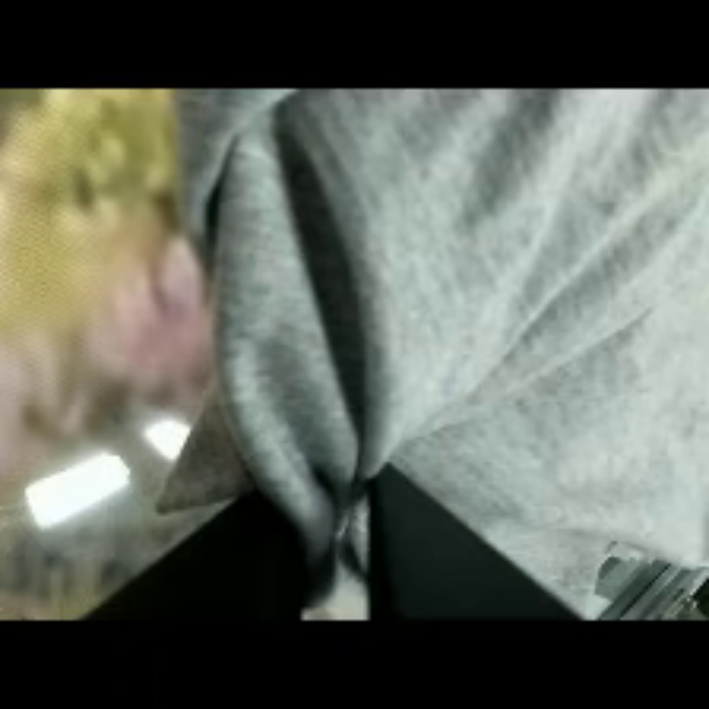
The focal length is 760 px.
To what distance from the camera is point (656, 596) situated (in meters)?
0.53

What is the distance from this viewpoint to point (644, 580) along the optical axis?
490 millimetres
